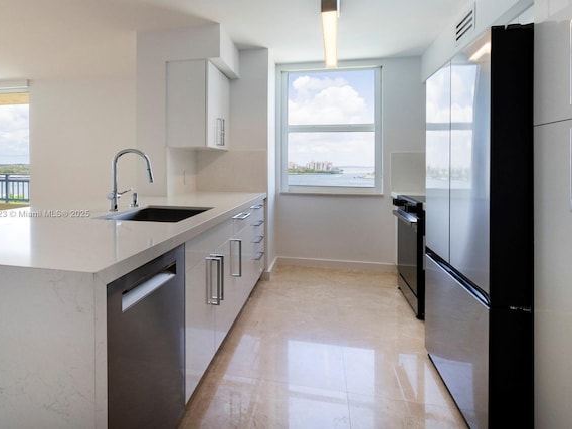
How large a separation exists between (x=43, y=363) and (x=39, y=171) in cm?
468

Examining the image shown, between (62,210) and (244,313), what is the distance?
1528 millimetres

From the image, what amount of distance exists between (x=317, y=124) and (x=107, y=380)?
12.3 feet

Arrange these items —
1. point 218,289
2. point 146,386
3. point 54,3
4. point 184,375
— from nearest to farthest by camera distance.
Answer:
point 146,386
point 184,375
point 218,289
point 54,3

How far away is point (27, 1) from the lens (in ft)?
8.37

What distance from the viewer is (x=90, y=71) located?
14.1 ft

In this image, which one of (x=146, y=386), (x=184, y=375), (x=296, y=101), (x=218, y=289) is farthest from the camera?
(x=296, y=101)

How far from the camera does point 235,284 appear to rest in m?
2.42

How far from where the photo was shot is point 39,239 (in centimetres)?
123

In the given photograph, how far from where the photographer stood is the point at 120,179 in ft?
14.8

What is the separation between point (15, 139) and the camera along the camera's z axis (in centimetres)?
480

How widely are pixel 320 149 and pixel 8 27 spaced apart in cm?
321

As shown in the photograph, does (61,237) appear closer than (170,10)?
Yes

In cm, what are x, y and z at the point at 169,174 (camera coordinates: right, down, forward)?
(-110, -38, 325)

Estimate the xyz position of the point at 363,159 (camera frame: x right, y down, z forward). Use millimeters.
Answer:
(929, -664, 4162)

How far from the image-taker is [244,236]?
107 inches

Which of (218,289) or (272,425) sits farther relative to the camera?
(218,289)

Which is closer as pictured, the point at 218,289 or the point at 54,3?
the point at 218,289

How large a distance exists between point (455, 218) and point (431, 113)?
2.34ft

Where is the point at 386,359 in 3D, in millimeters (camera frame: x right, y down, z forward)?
(631, 908, 2178)

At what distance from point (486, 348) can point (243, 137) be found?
303 centimetres

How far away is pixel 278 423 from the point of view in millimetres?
1595

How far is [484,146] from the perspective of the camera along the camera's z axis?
140 centimetres
